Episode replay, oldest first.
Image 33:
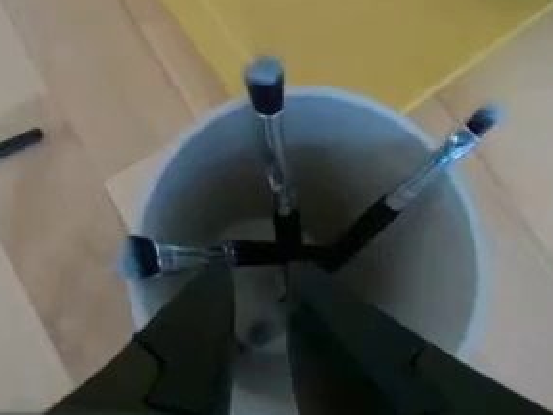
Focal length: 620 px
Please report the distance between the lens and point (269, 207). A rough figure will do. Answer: 8 inches
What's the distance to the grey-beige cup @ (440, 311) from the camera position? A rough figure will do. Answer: 6 inches
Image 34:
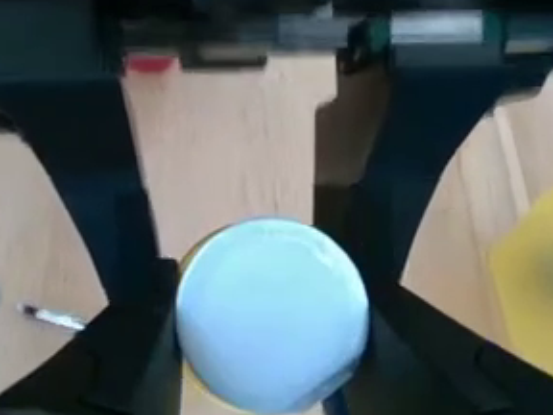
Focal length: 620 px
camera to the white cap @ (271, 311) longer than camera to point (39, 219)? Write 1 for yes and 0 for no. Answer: 0
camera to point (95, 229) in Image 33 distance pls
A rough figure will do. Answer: 10 inches
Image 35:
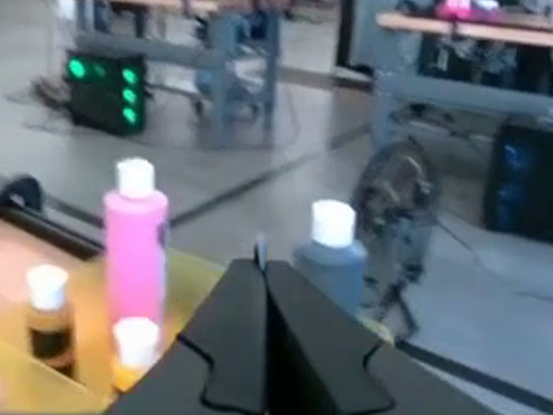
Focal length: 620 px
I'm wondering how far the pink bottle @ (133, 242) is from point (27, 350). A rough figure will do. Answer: 5 inches
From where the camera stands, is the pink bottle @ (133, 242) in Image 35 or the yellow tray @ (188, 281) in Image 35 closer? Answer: the pink bottle
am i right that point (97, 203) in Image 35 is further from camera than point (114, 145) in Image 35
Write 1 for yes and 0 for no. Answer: 0
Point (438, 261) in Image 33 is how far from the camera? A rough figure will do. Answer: 6 inches
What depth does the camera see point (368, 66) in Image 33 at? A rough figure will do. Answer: 11 inches
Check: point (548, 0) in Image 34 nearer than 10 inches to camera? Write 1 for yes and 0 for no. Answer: 1
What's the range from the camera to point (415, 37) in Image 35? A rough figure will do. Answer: 129 inches
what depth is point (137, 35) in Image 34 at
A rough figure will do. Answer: 5 inches
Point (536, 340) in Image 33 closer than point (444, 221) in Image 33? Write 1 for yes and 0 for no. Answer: 0
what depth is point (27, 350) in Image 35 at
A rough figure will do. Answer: 18 inches
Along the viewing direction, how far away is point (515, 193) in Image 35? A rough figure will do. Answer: 110 inches
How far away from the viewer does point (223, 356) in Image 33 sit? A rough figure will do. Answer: 3 inches
